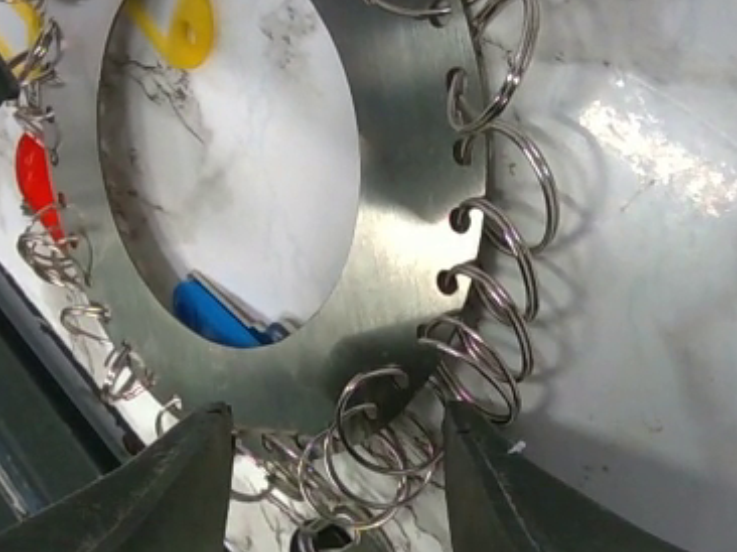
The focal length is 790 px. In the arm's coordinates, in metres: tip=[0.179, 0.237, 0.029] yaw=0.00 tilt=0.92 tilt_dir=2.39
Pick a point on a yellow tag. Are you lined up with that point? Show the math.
Yellow tag: at (186, 43)
Where the gripper would land if lowered vertically: (383, 398)
Offset right in the image: about -0.063 m
Offset up in the image: about 0.070 m
Image right, in the arm's axes = (cos(yaw), sin(yaw)) = (cos(0.00), sin(0.00)) = (1.000, 0.000)
Image up, in the arm's axes = (-sin(yaw), cos(yaw)) = (0.000, 1.000)
Move = offset right * image right + offset up * image up = -0.063 * (1.000, 0.000) + 0.070 * (0.000, 1.000) = (-0.063, 0.070) m
Goal = tip + move = (0.179, 0.237) + (-0.063, 0.070) = (0.116, 0.307) m
Distance to move = sqrt((-0.063)^2 + 0.070^2) = 0.094 m
Lined up (within 0.02 m)? 0.094 >= 0.02, so no
